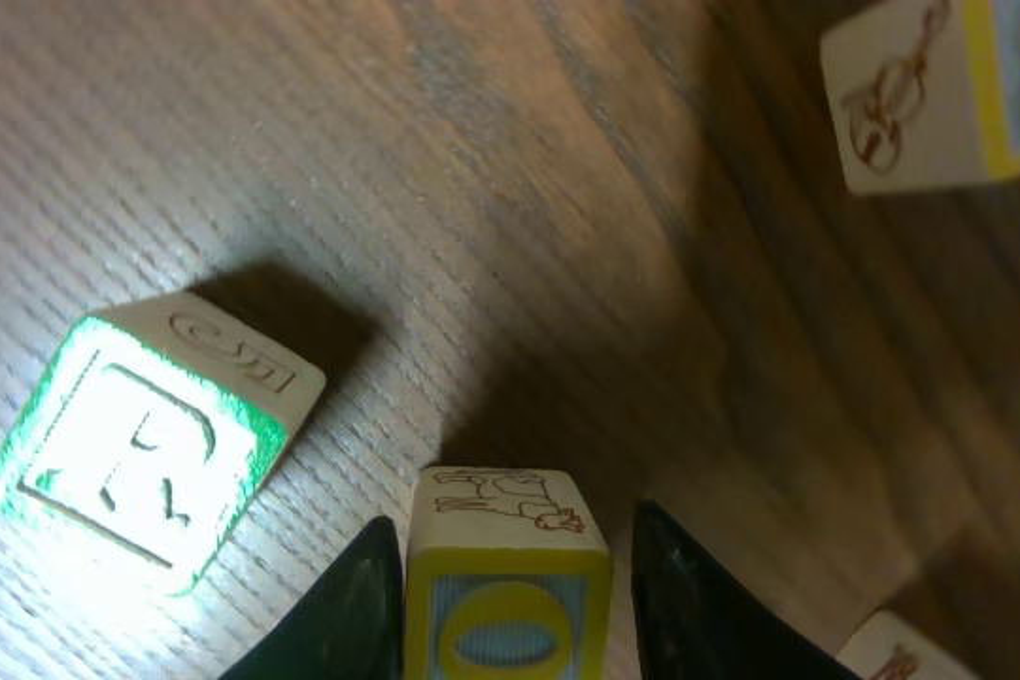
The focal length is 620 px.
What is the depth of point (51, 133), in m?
0.10
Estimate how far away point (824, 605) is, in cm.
12.8
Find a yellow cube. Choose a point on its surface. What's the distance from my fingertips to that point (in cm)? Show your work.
Where the fingertips would meet: pixel (496, 562), depth: about 9.5 cm
Yellow cube: pixel (510, 567), depth: about 7.9 cm
Ahead = object depth - fingertip depth = 7.9 - 9.5 = -1.6 cm
Right of the fingertips: about 0.2 cm
Down from the fingertips: about -0.5 cm
Distance = sqrt(ahead^2 + right^2 + down^2) = sqrt((-1.6)^2 + 0.2^2 + (-0.5)^2) = 1.7 cm
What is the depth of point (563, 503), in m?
0.10
